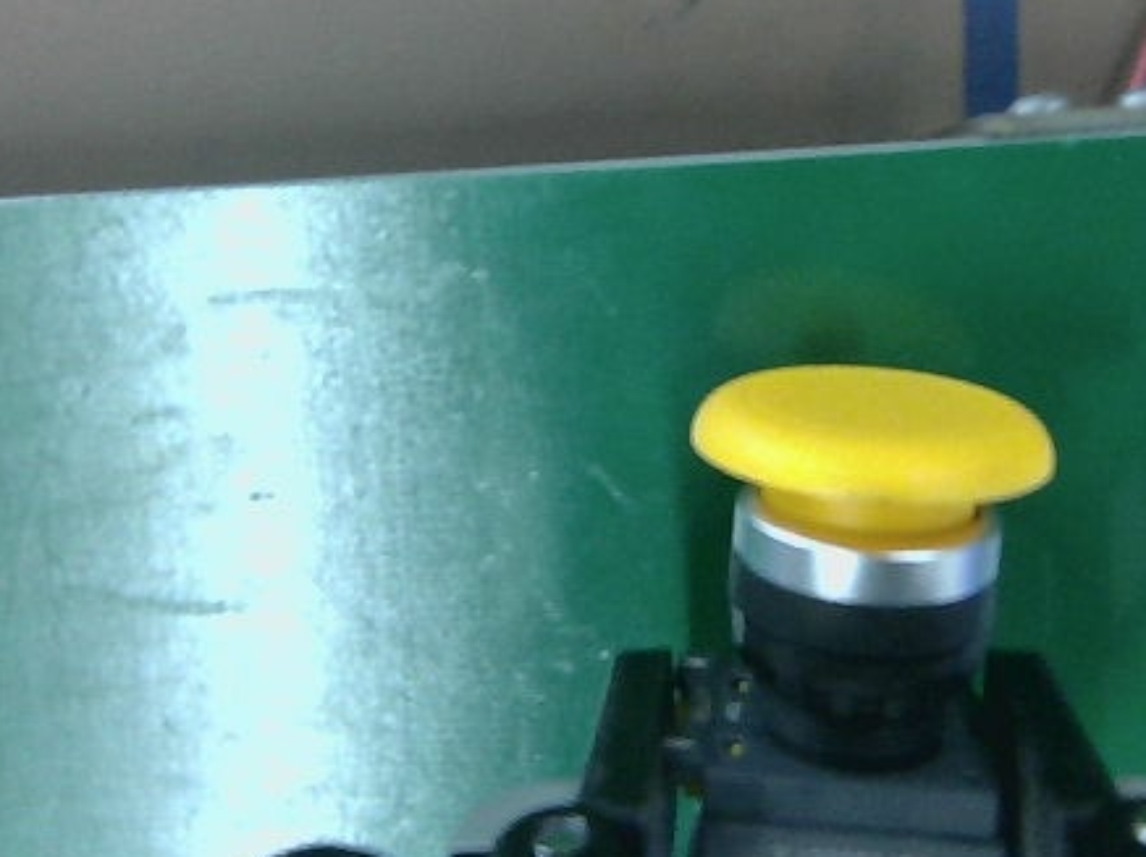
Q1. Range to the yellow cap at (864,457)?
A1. roughly 14 cm

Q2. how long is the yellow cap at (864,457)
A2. roughly 4 cm

